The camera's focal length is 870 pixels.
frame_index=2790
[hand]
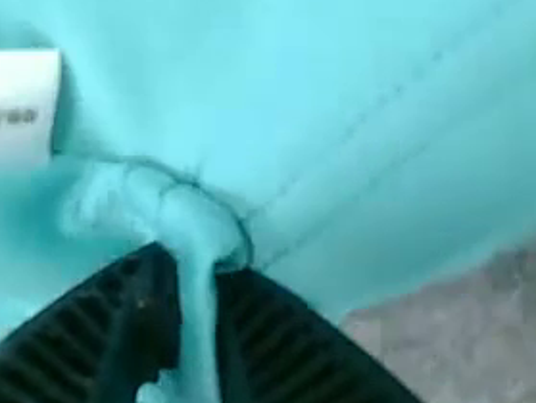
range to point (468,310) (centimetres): 14.1
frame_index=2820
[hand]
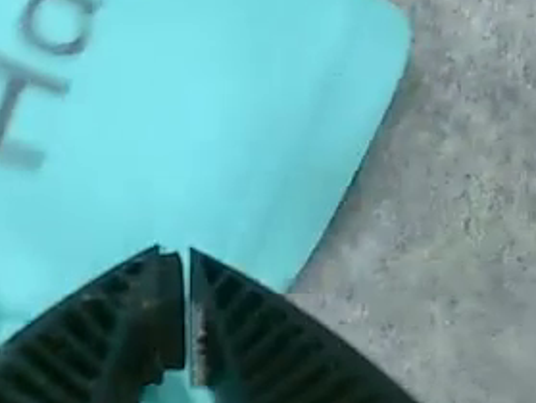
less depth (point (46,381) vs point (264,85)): point (46,381)
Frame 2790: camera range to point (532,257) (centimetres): 13.5
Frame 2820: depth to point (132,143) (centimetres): 16.4
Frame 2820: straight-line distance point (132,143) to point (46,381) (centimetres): 7.0
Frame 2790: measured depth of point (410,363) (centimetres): 14.8
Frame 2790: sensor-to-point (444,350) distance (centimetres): 14.6
